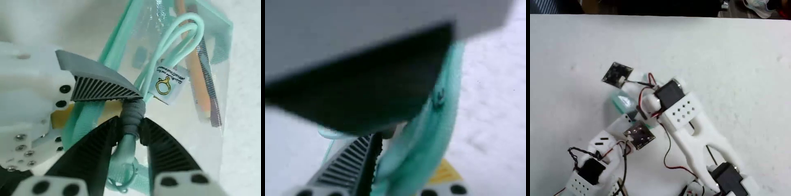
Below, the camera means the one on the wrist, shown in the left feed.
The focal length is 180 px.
[request] Compute the depth of the spot at pixel column 250, row 66 in camera coordinates.
[reply] 247 mm
[request] Compute the depth of the spot at pixel column 173, row 148 in camera coordinates.
[reply] 100 mm
[request] Compute the depth of the spot at pixel column 12, row 26 in camera coordinates.
[reply] 220 mm
[request] Compute the depth of the spot at pixel column 220, row 96 in camera coordinates.
[reply] 254 mm
[request] Compute the depth of the spot at pixel column 69, row 24 in camera coordinates.
[reply] 223 mm
